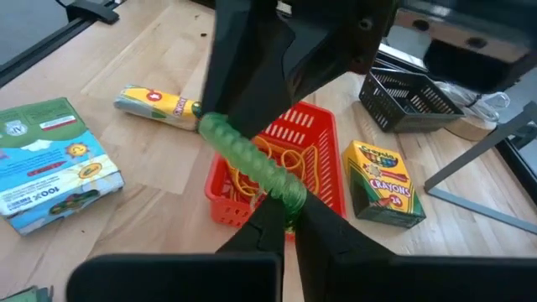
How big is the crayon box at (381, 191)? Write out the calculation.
Actual span ≈ 10.3 cm
Edges: (366, 144), (393, 225)
Apparent span = √((393 − 366)² + (225 − 144)²) = 85 px
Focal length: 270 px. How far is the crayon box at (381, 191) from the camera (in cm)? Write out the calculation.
Distance from the camera = focal length × actual span ÷ apparent span = 270 × 10.3 ÷ 85 = 32.7 cm
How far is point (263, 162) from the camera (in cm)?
9.9
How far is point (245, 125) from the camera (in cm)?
10.6
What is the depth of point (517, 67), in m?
0.098
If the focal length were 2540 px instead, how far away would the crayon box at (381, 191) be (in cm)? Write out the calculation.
Distance from the camera = focal length × actual span ÷ apparent span = 2540 × 10.3 ÷ 85 = 307.8 cm
